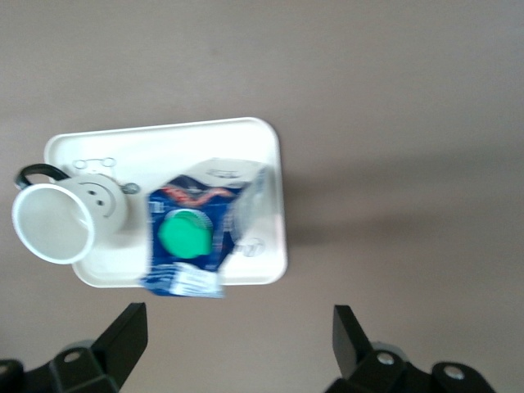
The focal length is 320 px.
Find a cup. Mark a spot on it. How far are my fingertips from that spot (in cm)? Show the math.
Where the fingertips would meet: at (243, 313), depth ≈ 16.4 cm
Cup: at (64, 216), depth ≈ 40.8 cm
Forward = object depth - fingertip depth = 40.8 - 16.4 = 24.4 cm
Right of the fingertips ≈ -24.9 cm
Down from the fingertips ≈ -3.5 cm
Straight-line distance = sqrt(forward^2 + right^2 + down^2) = sqrt(24.4^2 + (-24.9)^2 + (-3.5)^2) = 35.0 cm
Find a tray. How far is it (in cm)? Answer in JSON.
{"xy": [142, 157], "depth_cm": 41.2}
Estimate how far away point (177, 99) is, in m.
0.393
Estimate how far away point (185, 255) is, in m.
0.220
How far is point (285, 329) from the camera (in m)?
0.455
